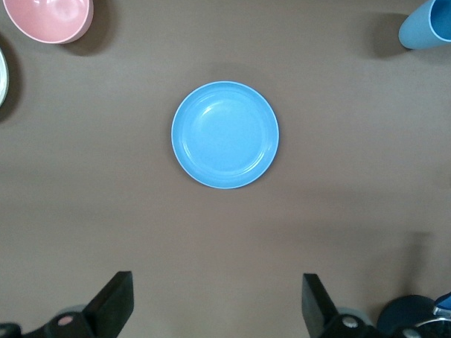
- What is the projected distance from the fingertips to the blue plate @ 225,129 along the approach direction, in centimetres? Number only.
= 39.8
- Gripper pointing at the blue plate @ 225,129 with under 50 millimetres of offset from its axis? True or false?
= false
